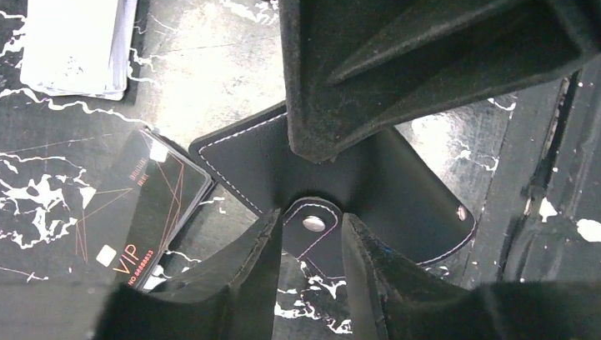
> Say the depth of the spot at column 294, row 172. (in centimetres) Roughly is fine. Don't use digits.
Thirteen centimetres
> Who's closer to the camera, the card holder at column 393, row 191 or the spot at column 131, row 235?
The card holder at column 393, row 191
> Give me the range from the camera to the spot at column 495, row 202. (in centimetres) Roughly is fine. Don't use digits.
Twenty-two centimetres
